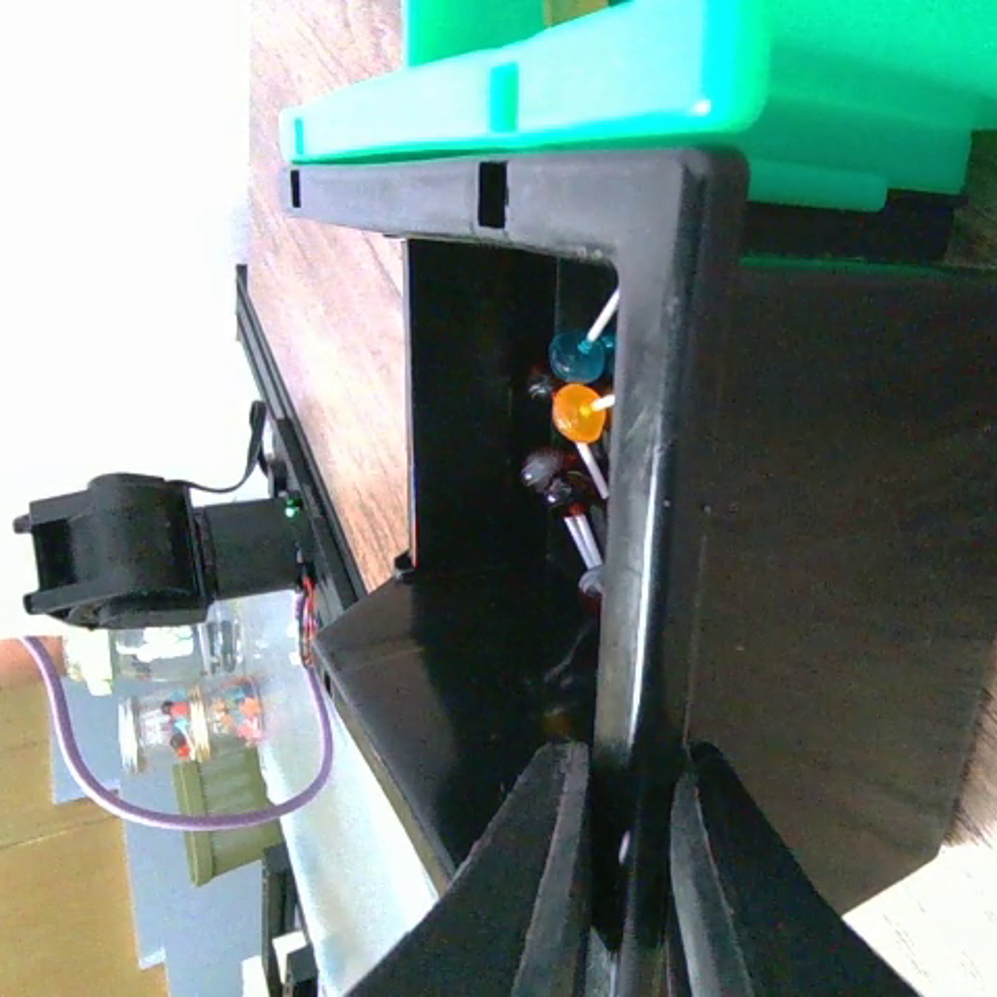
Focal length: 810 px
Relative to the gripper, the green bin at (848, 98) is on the right.
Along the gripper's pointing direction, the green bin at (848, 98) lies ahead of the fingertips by 2.7 centimetres.
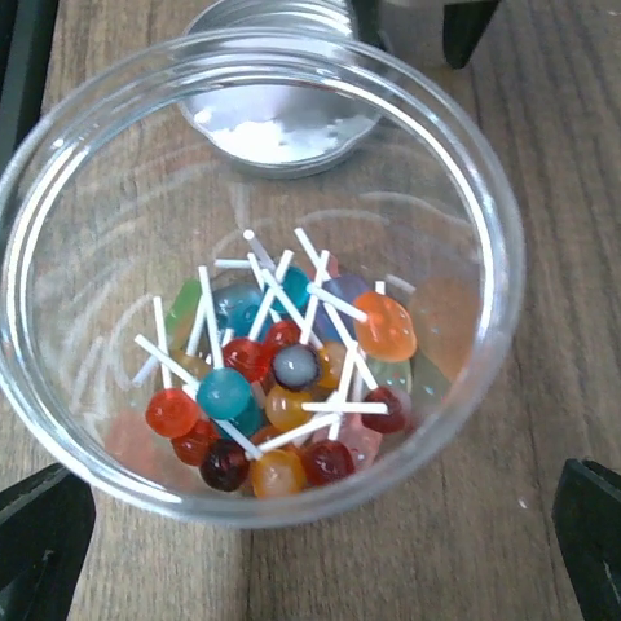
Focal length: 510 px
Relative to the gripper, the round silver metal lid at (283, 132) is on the left.
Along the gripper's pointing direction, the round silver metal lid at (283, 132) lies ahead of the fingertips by 13.8 centimetres.
